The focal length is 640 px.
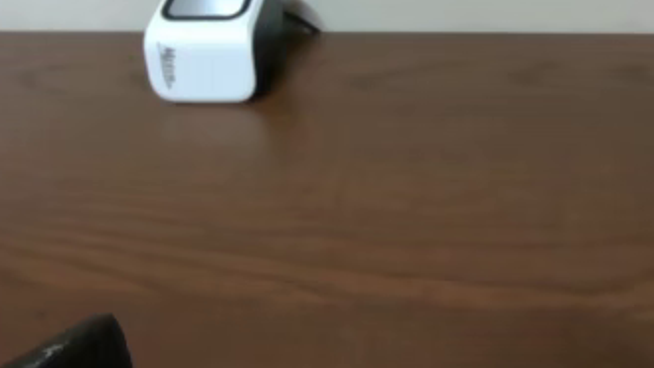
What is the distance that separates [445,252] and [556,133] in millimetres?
144

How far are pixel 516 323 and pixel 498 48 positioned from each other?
1.051ft

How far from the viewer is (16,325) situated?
36.0 cm

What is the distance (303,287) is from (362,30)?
1.106 feet

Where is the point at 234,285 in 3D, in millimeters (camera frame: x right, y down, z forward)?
(-47, 53, 359)

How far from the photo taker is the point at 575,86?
48.5 cm

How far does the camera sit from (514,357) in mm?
291

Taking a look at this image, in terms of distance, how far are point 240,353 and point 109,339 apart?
0.23 m

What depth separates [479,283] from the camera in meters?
0.33

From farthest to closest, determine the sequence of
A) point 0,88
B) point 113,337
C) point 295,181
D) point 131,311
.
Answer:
1. point 0,88
2. point 295,181
3. point 131,311
4. point 113,337

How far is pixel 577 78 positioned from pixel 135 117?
0.35m

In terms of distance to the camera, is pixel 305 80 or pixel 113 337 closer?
pixel 113 337

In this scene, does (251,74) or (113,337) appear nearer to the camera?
(113,337)

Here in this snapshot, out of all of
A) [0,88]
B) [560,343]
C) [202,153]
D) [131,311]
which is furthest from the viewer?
[0,88]

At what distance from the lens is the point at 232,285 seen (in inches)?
14.14

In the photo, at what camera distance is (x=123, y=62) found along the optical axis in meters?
0.62

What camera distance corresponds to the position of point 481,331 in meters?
0.31

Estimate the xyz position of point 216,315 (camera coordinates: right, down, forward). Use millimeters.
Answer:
(-53, 65, 343)

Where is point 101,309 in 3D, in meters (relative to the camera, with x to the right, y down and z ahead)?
(-0.112, 0.063, 0.359)

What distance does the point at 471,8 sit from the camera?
1.886ft

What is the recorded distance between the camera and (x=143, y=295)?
363 millimetres

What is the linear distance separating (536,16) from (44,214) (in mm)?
424

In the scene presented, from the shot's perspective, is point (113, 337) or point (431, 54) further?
point (431, 54)
